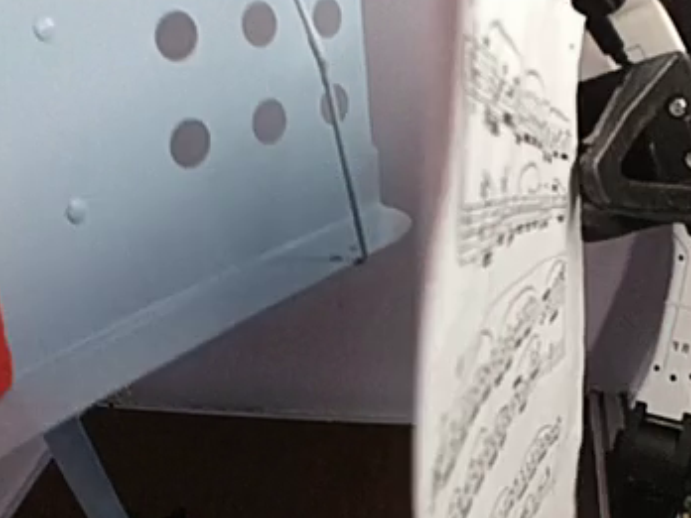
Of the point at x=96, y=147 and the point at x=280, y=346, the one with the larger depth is the point at x=280, y=346.
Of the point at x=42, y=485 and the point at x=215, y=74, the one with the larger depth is the point at x=42, y=485.
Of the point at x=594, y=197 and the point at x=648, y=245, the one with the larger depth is the point at x=648, y=245.
